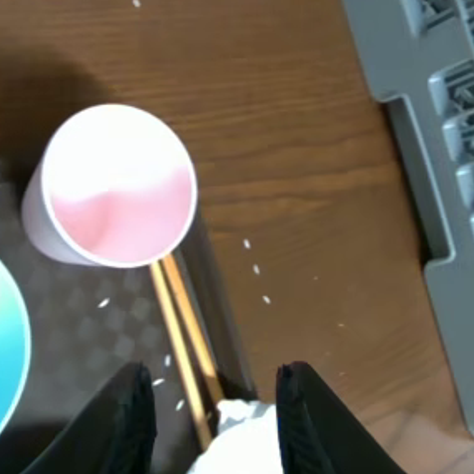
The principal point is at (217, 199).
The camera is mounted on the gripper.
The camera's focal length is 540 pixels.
[request] Please state where the pink cup is relative to the camera as three numbers (x, y, z) in centimetres, using axes x right, y down, z forward.
[reply] (-6.5, 0.1, 32.2)
